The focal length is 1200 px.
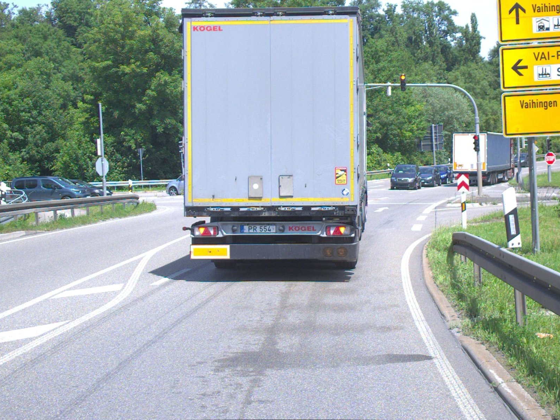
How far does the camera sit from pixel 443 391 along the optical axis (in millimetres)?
8744

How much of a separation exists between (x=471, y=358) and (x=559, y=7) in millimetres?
11296

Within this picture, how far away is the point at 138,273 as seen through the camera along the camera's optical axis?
760 inches

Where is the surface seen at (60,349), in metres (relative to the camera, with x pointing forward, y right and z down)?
(10.84, -1.99, 1.25)

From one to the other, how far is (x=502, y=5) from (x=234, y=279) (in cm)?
672

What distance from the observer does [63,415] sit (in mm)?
7809

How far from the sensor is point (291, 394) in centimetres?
856

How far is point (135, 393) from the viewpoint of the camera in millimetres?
8568

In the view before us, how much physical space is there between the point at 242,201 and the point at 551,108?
6.30m

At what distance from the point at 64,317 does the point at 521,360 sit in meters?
5.81

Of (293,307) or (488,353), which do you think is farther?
(293,307)

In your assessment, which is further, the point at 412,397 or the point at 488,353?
the point at 488,353

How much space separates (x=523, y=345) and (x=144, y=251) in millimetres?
15491

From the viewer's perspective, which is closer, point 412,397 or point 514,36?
point 412,397

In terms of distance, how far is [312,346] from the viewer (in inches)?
431

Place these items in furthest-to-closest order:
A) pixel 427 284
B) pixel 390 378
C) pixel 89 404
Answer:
pixel 427 284, pixel 390 378, pixel 89 404

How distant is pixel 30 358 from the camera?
10.3 meters

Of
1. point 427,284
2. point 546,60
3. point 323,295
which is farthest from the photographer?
point 546,60

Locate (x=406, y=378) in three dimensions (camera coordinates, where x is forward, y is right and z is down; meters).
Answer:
(9.34, 0.99, 1.30)

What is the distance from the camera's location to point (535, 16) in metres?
20.3

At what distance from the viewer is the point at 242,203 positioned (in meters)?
17.0

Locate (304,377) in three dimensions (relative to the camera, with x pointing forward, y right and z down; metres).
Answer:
(9.28, 0.19, 1.29)

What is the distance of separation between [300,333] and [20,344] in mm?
2763
